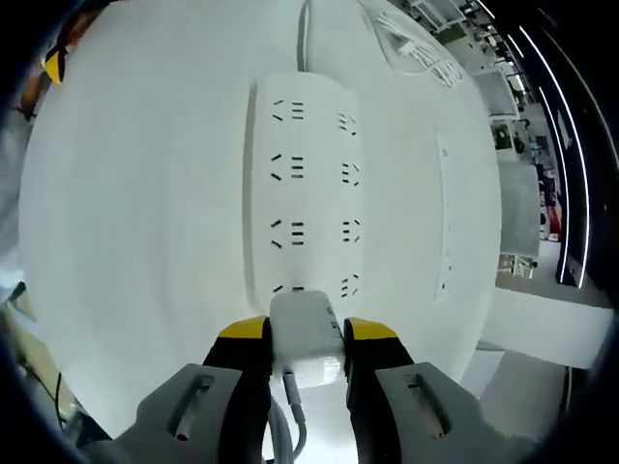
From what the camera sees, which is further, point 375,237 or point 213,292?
point 375,237

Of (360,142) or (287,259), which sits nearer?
(287,259)

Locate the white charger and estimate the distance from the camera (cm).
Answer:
(307, 338), 8.5 cm

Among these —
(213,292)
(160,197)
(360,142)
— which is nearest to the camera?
(160,197)

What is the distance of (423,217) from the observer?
9.92 inches

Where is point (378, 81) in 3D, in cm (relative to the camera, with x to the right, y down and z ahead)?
(9.4, -20.0, 20.9)

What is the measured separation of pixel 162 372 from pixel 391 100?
16.29 inches

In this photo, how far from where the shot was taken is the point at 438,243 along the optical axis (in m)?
0.278

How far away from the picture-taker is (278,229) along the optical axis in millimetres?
136

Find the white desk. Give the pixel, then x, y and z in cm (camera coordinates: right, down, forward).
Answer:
(135, 213), at (-13.2, -1.4, 11.5)

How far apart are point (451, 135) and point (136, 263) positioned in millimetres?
499

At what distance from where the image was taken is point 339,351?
0.081m

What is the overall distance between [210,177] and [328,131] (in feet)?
0.319

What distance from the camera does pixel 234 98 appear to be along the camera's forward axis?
141mm

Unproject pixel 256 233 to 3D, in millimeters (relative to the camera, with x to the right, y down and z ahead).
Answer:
(-36, 2, 142)

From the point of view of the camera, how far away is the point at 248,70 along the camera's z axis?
141 mm

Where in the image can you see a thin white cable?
(296, 410)

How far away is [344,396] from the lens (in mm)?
223

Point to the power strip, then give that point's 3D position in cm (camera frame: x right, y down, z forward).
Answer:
(302, 188), at (-0.4, -2.9, 13.9)

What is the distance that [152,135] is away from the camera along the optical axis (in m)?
0.115

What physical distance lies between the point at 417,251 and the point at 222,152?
0.844 feet
